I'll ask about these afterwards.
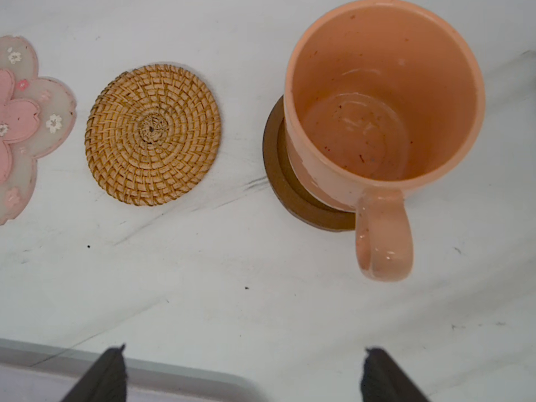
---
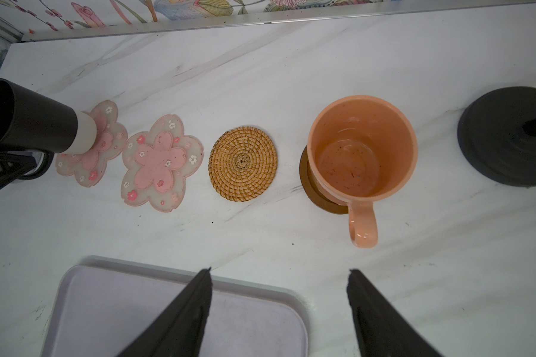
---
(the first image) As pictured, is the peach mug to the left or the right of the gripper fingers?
right
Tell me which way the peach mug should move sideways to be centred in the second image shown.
left
